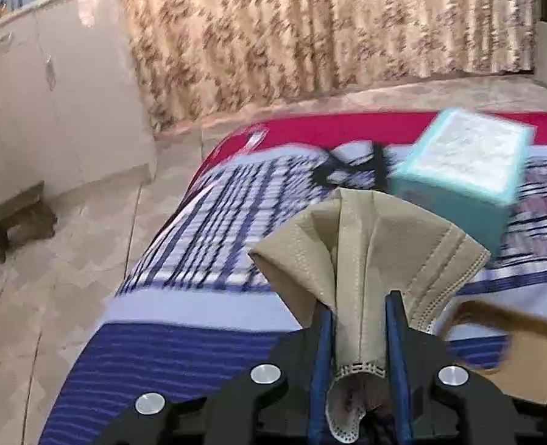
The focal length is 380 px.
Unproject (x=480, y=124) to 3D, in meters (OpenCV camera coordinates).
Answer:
(0.142, -0.070, 0.228)

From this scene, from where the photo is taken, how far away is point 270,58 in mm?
2028

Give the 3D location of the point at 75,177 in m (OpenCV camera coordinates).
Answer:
(-0.934, -0.193, 1.567)

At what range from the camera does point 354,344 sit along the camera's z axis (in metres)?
0.10

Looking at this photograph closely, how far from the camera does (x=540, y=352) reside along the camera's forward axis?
136mm

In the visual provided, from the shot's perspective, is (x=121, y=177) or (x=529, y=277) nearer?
(x=529, y=277)

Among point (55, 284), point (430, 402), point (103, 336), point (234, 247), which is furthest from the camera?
point (55, 284)

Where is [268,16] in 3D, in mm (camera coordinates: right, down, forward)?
(-78, -1140, 1894)

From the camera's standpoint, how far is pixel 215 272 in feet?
0.73

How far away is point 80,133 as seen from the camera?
1.47 m

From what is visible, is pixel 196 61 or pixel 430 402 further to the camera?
pixel 196 61

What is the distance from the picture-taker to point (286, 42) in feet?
6.55

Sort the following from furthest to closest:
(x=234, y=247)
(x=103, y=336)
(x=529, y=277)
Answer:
(x=234, y=247) > (x=103, y=336) > (x=529, y=277)

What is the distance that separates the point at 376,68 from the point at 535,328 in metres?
2.36

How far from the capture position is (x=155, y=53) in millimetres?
1866

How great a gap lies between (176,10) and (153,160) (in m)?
0.85

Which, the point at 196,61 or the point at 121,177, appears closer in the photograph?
the point at 121,177

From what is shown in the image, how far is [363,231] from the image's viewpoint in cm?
11.7

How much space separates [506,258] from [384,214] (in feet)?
0.39

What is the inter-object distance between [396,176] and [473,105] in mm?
2028

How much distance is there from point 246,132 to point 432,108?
1786mm

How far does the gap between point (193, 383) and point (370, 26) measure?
2.34 m

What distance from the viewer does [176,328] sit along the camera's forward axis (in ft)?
0.63
